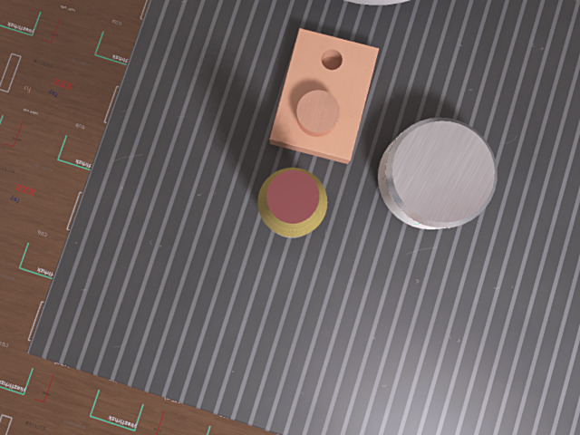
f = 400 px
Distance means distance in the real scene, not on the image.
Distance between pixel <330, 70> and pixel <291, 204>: 15 cm
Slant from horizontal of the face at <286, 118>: 0°
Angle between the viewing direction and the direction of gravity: 3°
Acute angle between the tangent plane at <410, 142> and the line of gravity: 90°
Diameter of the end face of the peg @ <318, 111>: 3 cm
